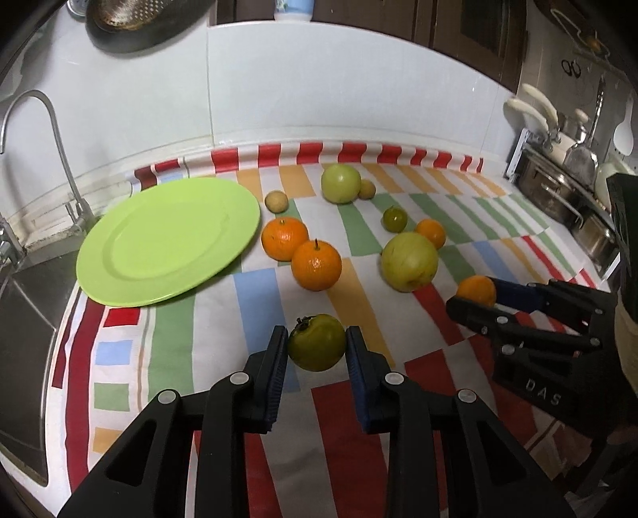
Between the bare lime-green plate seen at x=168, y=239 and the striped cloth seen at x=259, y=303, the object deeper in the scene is the bare lime-green plate.
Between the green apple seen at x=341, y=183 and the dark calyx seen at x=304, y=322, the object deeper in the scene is the green apple.
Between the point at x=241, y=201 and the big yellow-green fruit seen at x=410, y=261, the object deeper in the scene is the point at x=241, y=201.
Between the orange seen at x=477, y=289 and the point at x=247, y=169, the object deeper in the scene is the point at x=247, y=169.
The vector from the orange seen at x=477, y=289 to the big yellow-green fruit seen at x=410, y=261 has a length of 0.056 meters.
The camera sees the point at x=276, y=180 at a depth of 0.328 meters.
